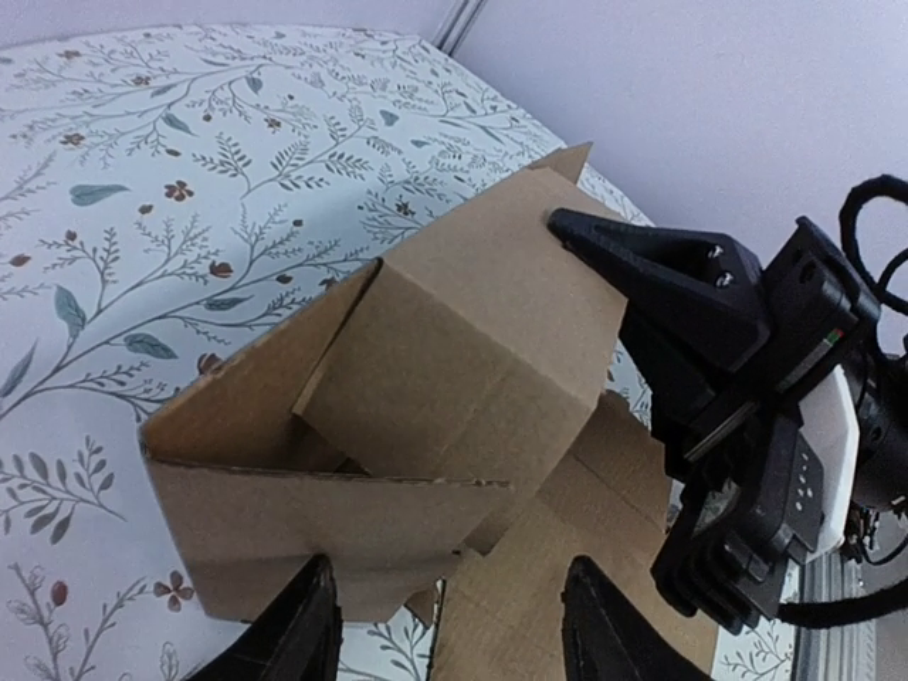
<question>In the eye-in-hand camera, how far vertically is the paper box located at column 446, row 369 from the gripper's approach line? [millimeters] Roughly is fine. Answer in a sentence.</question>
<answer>To line the gripper up with the paper box located at column 446, row 369 in its own frame, it must move 36 mm up.</answer>
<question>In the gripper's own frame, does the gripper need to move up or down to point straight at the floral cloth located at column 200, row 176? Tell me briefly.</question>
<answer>It's up.</answer>
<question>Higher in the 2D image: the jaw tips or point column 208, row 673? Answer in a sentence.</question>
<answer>The jaw tips are higher in the 2D image.</answer>
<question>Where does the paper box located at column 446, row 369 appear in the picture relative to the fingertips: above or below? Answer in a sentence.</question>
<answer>In the picture, the paper box located at column 446, row 369 is above the fingertips.</answer>
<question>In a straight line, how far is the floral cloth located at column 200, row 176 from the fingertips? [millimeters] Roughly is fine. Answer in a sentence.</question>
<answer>The floral cloth located at column 200, row 176 sits 243 mm from the gripper's fingertips.</answer>
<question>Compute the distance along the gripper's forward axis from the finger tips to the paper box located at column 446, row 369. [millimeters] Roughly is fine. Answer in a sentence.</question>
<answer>Projected onto the approach axis, the distance from the fingertips to the paper box located at column 446, row 369 comes to 28 mm.</answer>
